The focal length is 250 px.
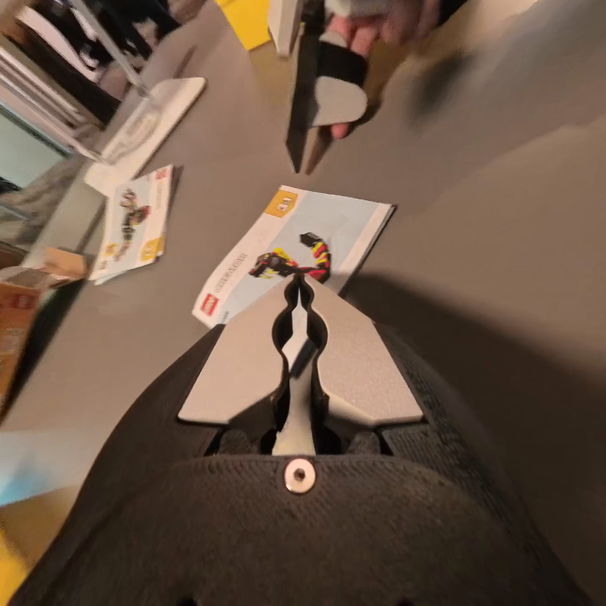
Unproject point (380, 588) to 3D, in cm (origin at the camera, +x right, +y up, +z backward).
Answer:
(1.2, -4.3, -3.8)

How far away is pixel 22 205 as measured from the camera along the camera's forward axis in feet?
10.568

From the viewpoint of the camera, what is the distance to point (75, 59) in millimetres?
2409

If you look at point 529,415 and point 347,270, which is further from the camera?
point 347,270

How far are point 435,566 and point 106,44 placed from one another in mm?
594

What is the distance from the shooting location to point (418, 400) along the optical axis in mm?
69

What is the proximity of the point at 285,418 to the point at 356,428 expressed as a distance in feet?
0.290

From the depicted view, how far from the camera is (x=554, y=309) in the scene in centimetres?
11.7

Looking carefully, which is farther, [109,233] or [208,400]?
[109,233]

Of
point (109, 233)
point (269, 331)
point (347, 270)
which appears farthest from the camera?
point (109, 233)

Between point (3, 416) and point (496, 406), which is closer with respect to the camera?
point (496, 406)

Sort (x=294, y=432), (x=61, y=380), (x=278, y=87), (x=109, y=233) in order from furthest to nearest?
(x=109, y=233) > (x=278, y=87) > (x=61, y=380) > (x=294, y=432)

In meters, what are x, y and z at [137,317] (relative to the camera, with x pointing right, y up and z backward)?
(-0.158, -0.014, -0.242)

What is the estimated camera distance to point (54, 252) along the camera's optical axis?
13.93 inches

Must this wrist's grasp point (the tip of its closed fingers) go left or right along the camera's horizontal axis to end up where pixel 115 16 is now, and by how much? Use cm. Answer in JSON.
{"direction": "left", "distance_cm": 122.7}

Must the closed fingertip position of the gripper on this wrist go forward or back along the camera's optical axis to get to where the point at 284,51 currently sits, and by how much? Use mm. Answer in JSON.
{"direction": "back", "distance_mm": 37}

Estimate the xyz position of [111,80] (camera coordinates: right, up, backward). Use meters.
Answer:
(-2.551, 2.968, -3.389)

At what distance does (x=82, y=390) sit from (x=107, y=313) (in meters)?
0.076

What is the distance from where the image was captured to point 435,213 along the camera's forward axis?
15.8 centimetres

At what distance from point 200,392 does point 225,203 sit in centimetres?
22.2

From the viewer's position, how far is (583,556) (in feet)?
0.292

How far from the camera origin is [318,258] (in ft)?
0.591

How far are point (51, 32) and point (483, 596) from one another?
386.6cm

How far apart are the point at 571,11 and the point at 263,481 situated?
1.053 feet

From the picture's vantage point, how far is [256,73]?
0.324 m

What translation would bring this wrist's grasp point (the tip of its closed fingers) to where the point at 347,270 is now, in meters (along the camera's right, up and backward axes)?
(0.029, 0.006, -0.014)

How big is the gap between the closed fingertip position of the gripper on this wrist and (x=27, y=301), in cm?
31.8
